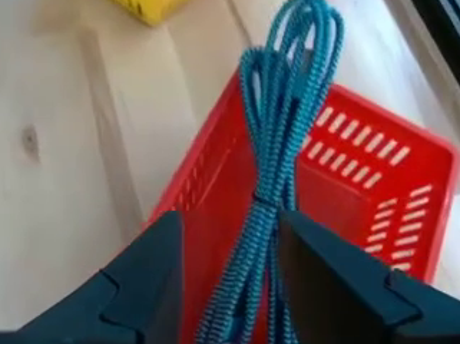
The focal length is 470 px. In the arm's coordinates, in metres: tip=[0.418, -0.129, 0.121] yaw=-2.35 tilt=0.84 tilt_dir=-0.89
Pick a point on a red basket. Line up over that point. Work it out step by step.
Red basket: at (379, 166)
Where the gripper would land: (185, 315)
Offset right in the image ≈ 0.099 m
Offset up in the image ≈ 0.073 m
Image right, in the arm's axes = (cos(yaw), sin(yaw)) = (cos(-2.35), sin(-2.35)) = (-0.703, -0.711)
Image up, in the arm's axes = (-sin(yaw), cos(yaw)) = (0.711, -0.703)
Move = offset right × image right + offset up × image up = 0.099 × (-0.703, -0.711) + 0.073 × (0.711, -0.703) = (-0.018, -0.122) m
Target = tip + move = (0.418, -0.129) + (-0.018, -0.122) = (0.400, -0.251) m
Length of the move = √((-0.018)² + (-0.122)²) = 0.123 m
Already lined up (within 0.02 m)? 0.123 ≥ 0.02, so no
